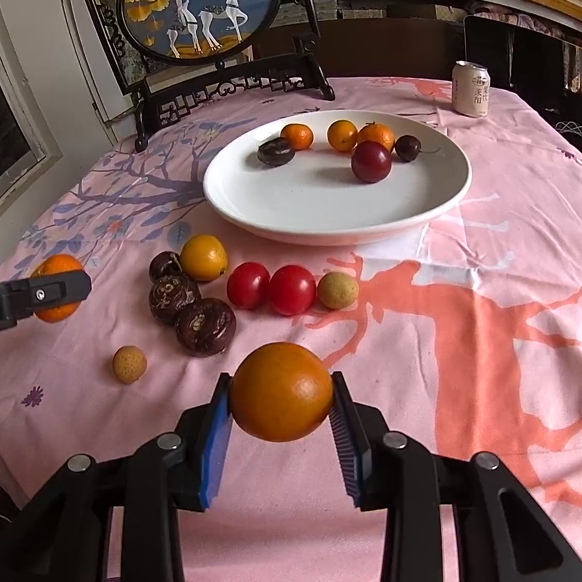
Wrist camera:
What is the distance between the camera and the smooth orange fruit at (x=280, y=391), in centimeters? 9.9cm
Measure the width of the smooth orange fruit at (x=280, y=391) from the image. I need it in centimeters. 3.6cm
